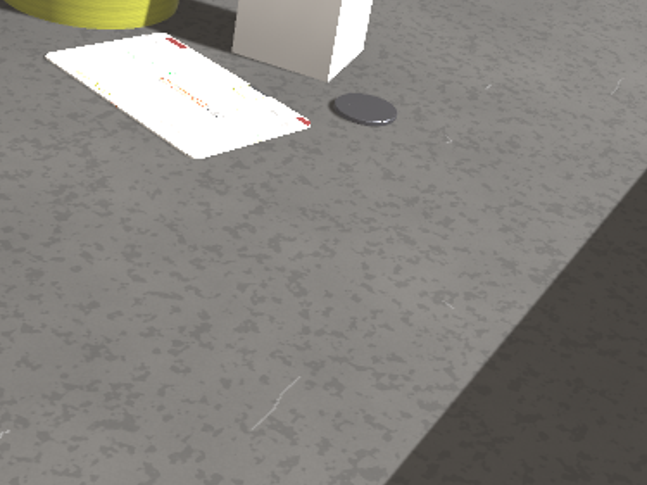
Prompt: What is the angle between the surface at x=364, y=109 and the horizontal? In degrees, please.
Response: 0 degrees

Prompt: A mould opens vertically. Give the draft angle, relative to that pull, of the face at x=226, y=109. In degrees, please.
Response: 90 degrees

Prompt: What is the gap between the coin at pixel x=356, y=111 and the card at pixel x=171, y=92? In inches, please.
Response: 0.6 inches

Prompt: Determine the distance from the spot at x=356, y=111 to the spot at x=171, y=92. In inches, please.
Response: 2.6 inches

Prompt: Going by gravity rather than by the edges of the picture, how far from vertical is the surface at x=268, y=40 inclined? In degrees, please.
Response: 0 degrees

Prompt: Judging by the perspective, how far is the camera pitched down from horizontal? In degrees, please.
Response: 31 degrees

